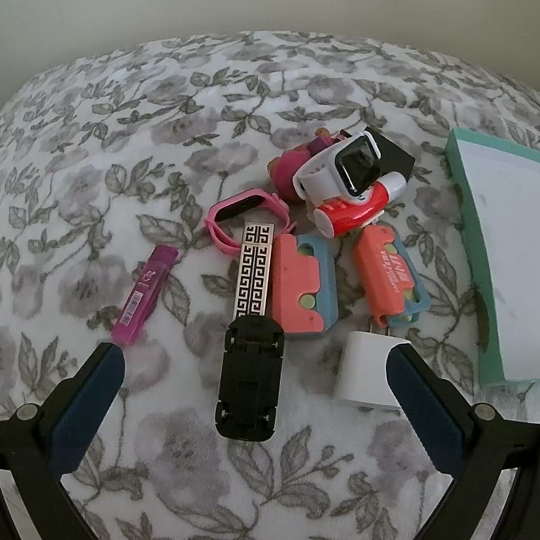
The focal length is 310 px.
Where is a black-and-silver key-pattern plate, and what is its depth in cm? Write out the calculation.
Position in the image: (253, 270)
Edges: (238, 270), (269, 273)
Apparent size = √((269 − 238)² + (273 − 270)²) = 31 px
Physical size ≈ 2.0 cm
Distance = focal length × physical size / apparent size = 310 × 2.0 / 31 = 20.0 cm
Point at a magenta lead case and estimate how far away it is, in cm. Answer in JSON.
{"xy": [145, 296], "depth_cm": 21.3}
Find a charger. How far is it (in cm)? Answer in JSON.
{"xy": [366, 370], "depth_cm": 15.8}
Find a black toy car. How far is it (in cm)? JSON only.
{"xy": [249, 376], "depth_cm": 16.4}
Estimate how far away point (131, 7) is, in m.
0.426
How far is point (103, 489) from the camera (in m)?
0.154
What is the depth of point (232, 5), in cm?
41.2
